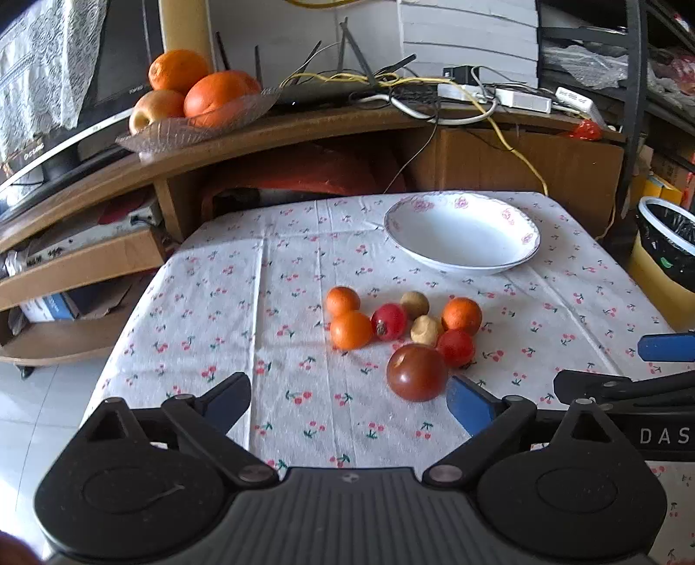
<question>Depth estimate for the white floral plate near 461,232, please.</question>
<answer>Roughly 0.38 metres</answer>
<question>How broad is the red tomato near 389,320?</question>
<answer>Roughly 0.03 metres</answer>
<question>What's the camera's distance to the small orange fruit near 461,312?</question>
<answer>Roughly 0.25 metres</answer>
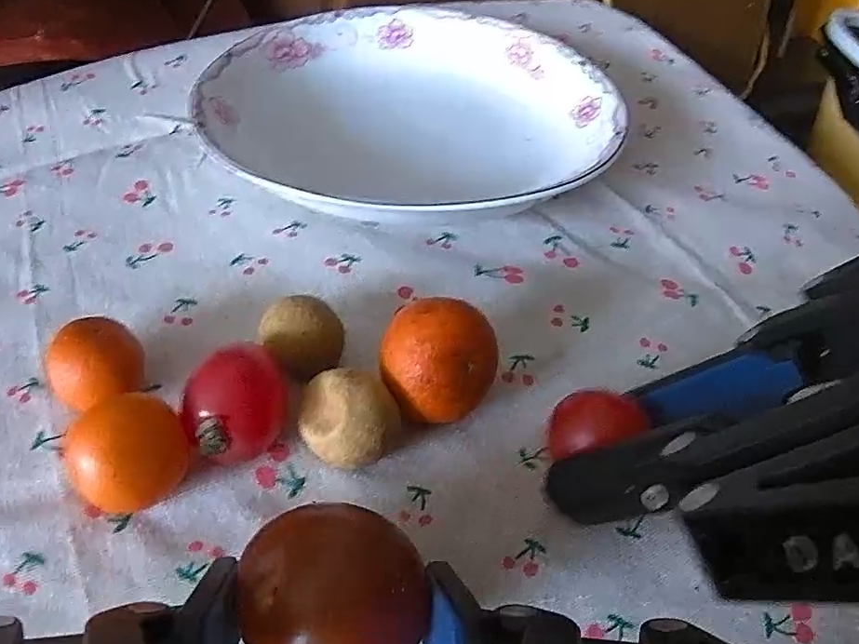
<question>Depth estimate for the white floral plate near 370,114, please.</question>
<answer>Roughly 0.30 metres</answer>
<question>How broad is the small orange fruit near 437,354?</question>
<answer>Roughly 0.03 metres</answer>
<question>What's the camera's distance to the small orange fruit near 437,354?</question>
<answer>Roughly 0.18 metres</answer>
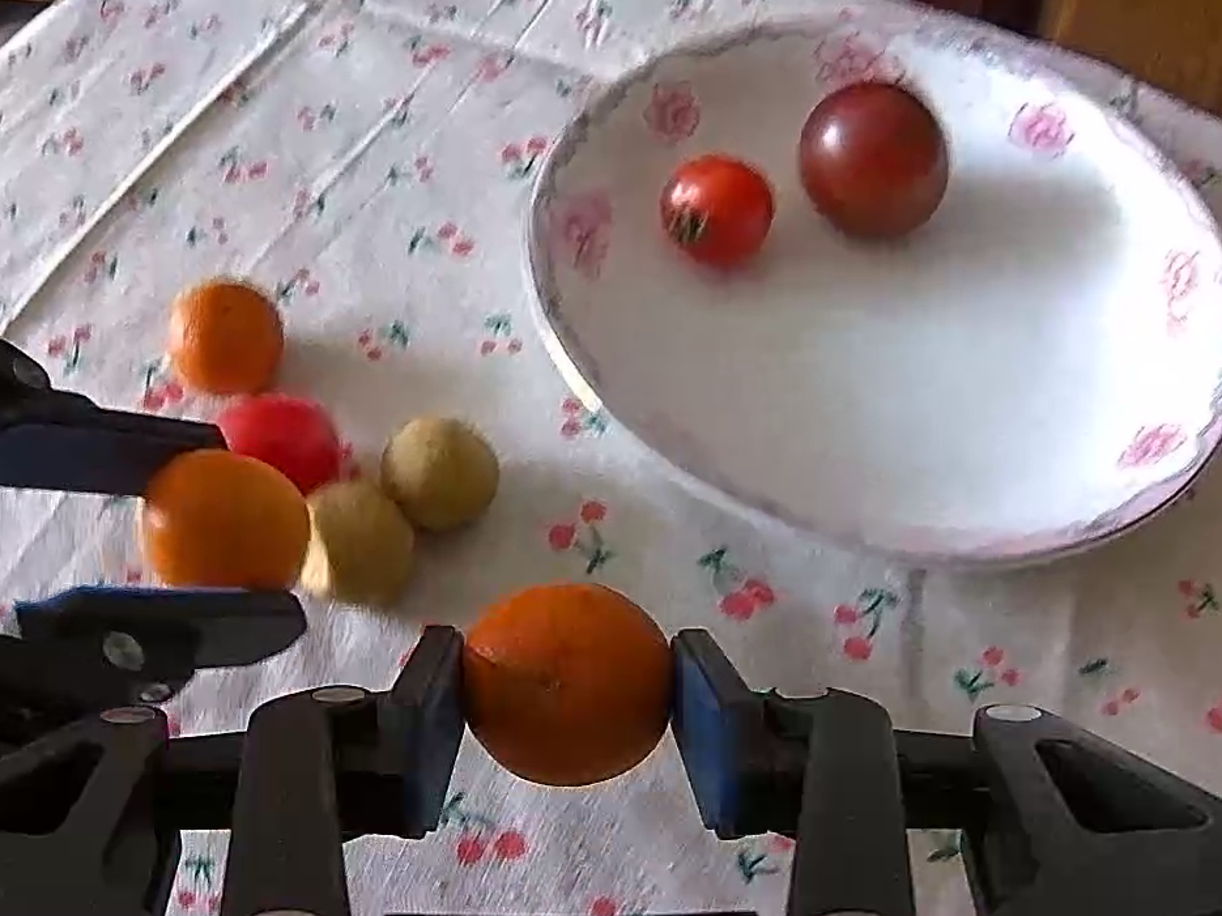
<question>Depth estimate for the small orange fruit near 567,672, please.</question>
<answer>Roughly 0.13 metres</answer>
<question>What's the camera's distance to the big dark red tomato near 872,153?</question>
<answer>Roughly 0.23 metres</answer>
